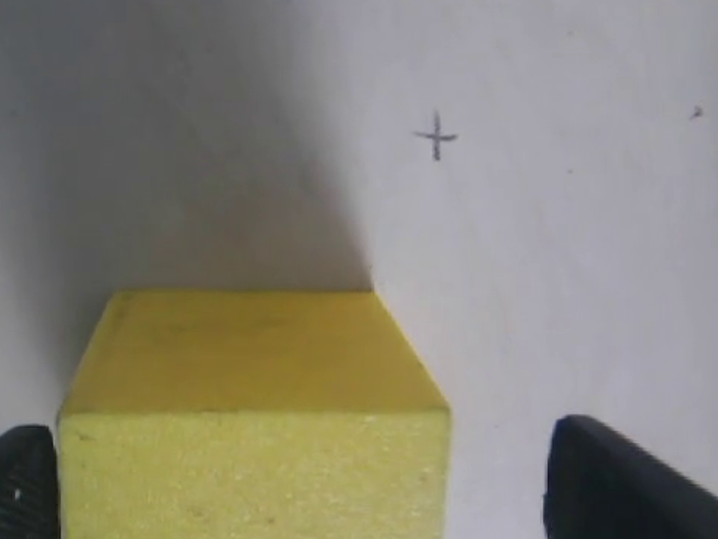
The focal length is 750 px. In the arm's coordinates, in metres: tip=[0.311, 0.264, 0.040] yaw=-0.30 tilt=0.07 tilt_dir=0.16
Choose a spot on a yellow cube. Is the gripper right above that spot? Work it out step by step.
Yellow cube: pixel (254, 518)
Where the gripper would land: (304, 477)
Error right in the image ~ -0.008 m
Error up in the image ~ -0.004 m
Image right, in the arm's axes = (cos(yaw), sin(yaw)) = (cos(-0.30), sin(-0.30)) = (0.955, -0.296)
Image up, in the arm's axes = (-sin(yaw), cos(yaw)) = (0.296, 0.955)
Move = error right * image right + error up * image up = -0.008 * (0.955, -0.296) + (-0.004) * (0.296, 0.955) = (-0.009, -0.001) m
New position = tip + move = (0.311, 0.264) + (-0.009, -0.001) = (0.302, 0.263) m
Distance to move = sqrt((-0.009)**2 + (-0.001)**2) = 0.009 m
Lined up (within 0.02 m)? 0.009 < 0.02, so yes
